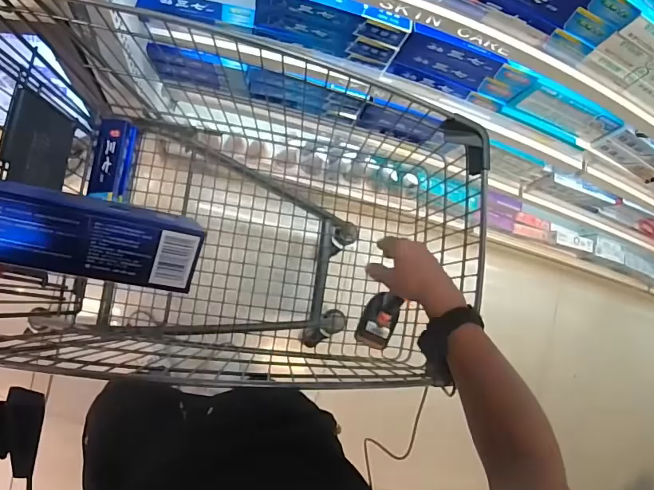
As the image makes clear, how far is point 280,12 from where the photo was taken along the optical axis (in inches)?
26.34

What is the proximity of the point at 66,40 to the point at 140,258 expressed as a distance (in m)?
0.508

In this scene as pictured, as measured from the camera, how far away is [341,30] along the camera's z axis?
2.265 feet

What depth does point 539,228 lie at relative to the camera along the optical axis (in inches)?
54.17

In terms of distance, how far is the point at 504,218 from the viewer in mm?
1386

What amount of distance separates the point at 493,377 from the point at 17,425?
1.303 feet

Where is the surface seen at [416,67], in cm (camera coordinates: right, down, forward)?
(16.2, -28.7, 77.3)

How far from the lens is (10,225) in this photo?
0.887 feet

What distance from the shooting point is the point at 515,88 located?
761mm

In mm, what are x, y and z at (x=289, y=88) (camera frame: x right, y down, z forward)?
(-63, -305, 928)

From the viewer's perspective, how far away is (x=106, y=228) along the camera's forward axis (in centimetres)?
30.5

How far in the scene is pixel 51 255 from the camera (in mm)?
289

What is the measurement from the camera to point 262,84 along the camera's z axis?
0.930m

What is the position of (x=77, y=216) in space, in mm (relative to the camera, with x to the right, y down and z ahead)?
(-163, -19, 294)
